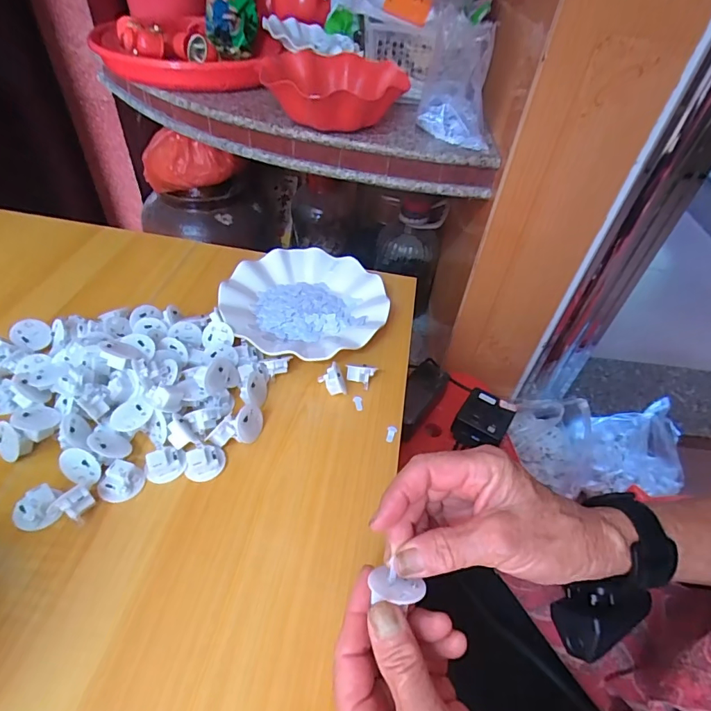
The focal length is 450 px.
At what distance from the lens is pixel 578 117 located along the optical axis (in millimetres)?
573

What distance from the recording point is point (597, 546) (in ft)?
0.825

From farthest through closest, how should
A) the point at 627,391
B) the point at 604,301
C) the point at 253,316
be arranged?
1. the point at 627,391
2. the point at 604,301
3. the point at 253,316

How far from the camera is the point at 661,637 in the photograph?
1.091 feet

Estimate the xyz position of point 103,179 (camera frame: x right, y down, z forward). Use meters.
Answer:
(-0.625, -0.437, 1.110)

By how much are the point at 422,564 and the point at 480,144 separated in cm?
62.8

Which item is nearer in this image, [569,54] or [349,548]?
[349,548]

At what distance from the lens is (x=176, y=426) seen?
367mm

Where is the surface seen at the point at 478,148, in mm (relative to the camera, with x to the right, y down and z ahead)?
(184, -311, 671)

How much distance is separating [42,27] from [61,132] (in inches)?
8.29

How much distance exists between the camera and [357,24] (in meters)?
0.897

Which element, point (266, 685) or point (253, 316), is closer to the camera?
point (266, 685)

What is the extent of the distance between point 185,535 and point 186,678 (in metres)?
0.088

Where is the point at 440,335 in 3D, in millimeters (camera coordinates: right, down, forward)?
(228, -53, 1199)

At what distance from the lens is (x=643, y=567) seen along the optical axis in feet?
0.861

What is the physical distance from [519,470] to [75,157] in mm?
1246

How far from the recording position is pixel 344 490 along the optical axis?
0.368m

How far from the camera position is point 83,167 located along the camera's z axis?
1.095 metres

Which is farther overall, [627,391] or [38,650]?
[627,391]

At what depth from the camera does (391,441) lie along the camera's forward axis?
0.404m

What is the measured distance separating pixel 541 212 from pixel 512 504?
54.6cm

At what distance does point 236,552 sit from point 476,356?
67.4cm

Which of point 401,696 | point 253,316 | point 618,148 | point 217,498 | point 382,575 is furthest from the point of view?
point 618,148
